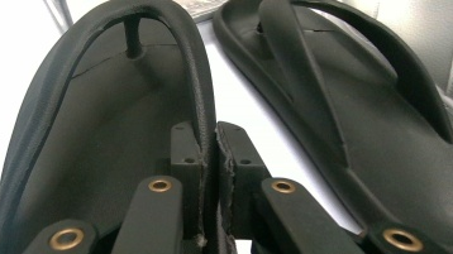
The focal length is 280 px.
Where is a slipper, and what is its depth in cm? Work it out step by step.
Pixel: (356, 101)
Edge pixels: (307, 154), (421, 65)
Span in pixels = sqrt((421 - 307)^2 + (154 - 65)^2) = 145 px
Real span: about 10.8 cm
Distance from the camera = focal length * real span / span in pixels = 280 * 10.8 / 145 = 20.9 cm
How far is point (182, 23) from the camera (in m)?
0.13
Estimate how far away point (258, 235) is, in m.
0.08
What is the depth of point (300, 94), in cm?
19.0
